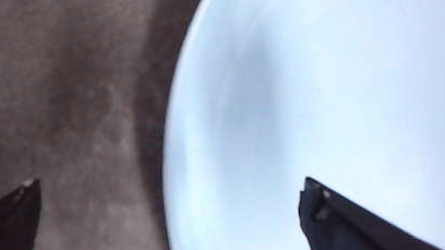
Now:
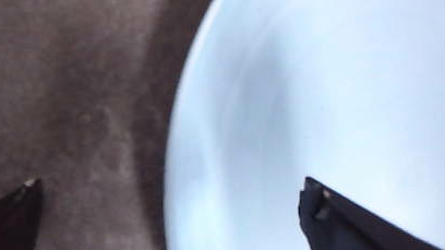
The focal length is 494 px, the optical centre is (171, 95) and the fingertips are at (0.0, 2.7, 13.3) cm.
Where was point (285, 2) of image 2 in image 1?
out of view
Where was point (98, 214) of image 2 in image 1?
[101, 184]
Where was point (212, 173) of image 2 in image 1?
[208, 155]
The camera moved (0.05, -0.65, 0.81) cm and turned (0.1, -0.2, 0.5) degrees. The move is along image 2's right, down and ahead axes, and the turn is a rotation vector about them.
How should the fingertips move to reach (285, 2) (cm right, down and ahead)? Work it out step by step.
Same point in image 1: out of view, so can't triangulate
Estimated depth ~ 15.8 cm
Right of the camera = (x - centre x) * depth / focal length = (285 - 171) * 15.8 / 494 = 3.6 cm
Down from the camera = (y - centre y) * depth / focal length = (2 - 95) * 15.8 / 494 = -3.0 cm
From the fingertips = (right, down, depth) - fingertips = (3.6, -3.0, 15.8) - (0.0, 2.7, 13.3) = (3.6, -5.7, 2.5) cm
If I closed now, would that point be between the fingertips? no
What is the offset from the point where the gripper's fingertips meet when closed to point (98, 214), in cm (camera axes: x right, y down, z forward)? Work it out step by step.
Same point in image 1: (101, 184)
Lens distortion: small
With the camera's turn undone = (101, 184) rotated by (-0.1, 0.2, -0.5) degrees = (104, 185)
Parallax in y = 185 - 214 = -29 px
Pixels from centre = 185 - 95 = 90 px
Depth = (focal length * move down - pixels from centre * move ahead) / parallax = (494 * (-0.65) - 90 * 0.81) / (-29) = (-321.1 - 72.9) / (-29) = -394 / (-29) = 13.6 cm
Right of the camera = (x - centre x) * depth / focal length = (98 - 171) * 13.6 / 494 = -2.0 cm
Down from the camera = (y - centre y) * depth / focal length = (214 - 95) * 13.6 / 494 = 3.3 cm
From the fingertips = (right, down, depth) - fingertips = (-2.0, 3.3, 13.6) - (0.0, 2.7, 13.3) = (-2.0, 0.6, 0.3) cm
If I closed now, would that point be between the fingertips? maybe
